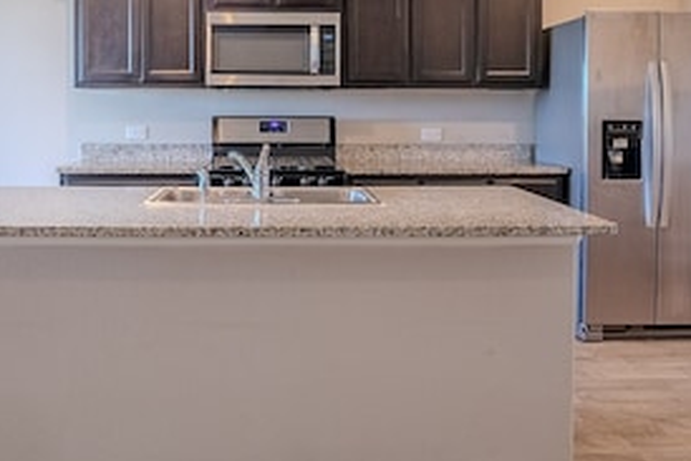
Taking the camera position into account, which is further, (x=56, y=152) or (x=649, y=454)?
(x=56, y=152)

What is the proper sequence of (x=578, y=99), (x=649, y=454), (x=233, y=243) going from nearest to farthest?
(x=233, y=243)
(x=649, y=454)
(x=578, y=99)

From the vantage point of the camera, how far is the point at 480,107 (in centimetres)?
491

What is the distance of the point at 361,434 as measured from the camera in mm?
2446

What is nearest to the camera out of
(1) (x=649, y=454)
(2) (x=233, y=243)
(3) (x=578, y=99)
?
(2) (x=233, y=243)

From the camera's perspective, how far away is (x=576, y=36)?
4.21 meters

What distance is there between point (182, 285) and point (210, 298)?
0.10 meters

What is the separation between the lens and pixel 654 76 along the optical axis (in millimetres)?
4116

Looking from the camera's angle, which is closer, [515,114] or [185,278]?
[185,278]

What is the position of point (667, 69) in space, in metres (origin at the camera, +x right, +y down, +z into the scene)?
(1.70, -0.89, 4.12)

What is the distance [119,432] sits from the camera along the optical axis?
7.71ft

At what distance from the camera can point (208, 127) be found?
185 inches

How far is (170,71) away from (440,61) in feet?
5.42

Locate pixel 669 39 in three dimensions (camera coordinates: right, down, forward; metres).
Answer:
(1.72, -1.05, 4.11)

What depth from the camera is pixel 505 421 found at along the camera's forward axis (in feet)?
8.21

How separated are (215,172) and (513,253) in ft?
7.81

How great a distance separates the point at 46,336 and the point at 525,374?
1.50 m

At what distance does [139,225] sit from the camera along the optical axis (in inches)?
81.7

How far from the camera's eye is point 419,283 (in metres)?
2.40

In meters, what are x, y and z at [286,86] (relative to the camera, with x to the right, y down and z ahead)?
(-0.37, -0.87, 4.35)

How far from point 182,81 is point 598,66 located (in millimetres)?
2356

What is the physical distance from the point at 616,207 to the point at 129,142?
2931 mm
